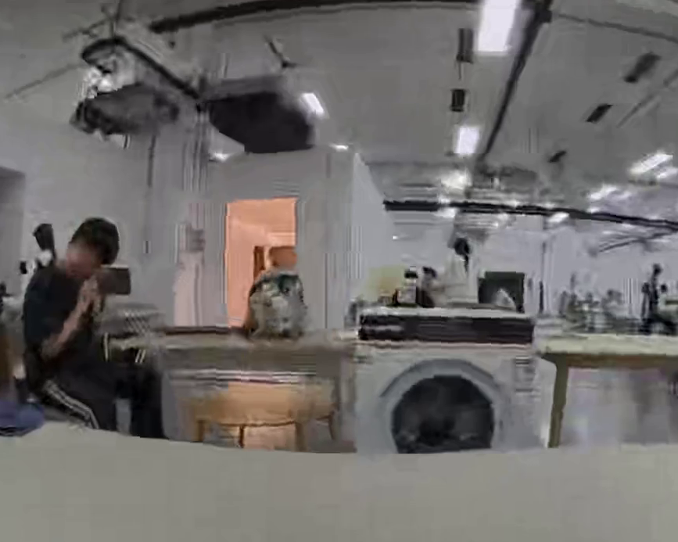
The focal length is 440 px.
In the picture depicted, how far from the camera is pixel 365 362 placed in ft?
4.645

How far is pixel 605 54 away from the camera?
19.590 ft

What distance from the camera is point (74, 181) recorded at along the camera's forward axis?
5206 mm

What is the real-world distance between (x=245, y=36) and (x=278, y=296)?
21.305ft

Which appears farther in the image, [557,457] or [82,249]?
[82,249]

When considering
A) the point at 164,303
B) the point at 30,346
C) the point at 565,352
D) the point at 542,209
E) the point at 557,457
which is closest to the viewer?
the point at 557,457

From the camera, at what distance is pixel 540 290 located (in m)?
7.531

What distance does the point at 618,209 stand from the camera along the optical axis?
291.04 inches

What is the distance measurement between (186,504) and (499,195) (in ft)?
26.794

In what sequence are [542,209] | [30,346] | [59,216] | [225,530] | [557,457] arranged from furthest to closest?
[542,209] > [59,216] > [30,346] > [557,457] > [225,530]

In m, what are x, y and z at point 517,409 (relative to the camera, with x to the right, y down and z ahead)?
(0.583, 0.447, 1.323)

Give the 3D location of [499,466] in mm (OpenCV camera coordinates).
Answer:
(312, 382, 773)

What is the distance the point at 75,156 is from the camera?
5.210m

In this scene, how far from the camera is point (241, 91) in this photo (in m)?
5.310

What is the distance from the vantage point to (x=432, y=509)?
60.8cm

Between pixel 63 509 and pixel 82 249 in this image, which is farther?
pixel 82 249

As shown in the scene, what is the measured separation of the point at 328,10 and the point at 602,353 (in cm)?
646.2

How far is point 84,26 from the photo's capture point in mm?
4475

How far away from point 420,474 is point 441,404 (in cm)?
67.3

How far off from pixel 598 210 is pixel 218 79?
6959 mm

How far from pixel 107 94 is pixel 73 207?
1.521 meters

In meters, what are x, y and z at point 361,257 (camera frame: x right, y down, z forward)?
(0.361, -0.219, 7.220)
